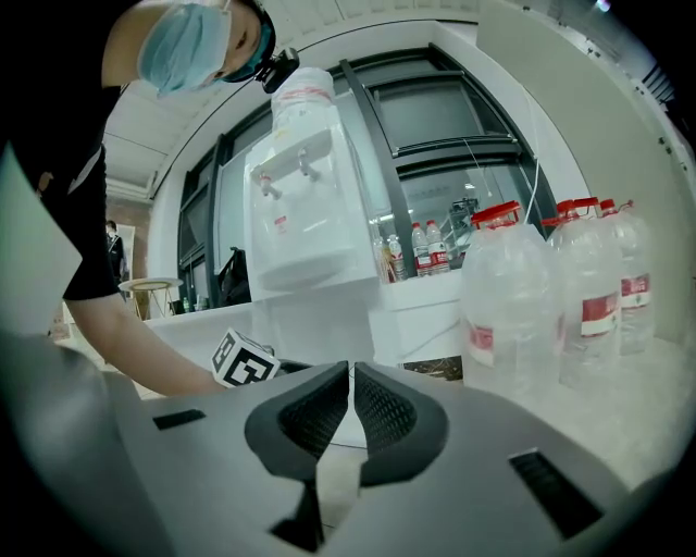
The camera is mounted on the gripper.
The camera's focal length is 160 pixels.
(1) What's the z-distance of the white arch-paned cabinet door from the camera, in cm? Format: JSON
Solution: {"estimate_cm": null}
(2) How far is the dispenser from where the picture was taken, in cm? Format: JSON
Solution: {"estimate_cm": 34.8}
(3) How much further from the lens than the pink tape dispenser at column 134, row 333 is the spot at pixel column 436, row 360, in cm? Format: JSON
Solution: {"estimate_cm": null}
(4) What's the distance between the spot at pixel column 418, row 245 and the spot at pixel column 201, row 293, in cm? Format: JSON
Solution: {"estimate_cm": 240.1}
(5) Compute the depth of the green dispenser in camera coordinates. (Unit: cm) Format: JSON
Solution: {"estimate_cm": null}
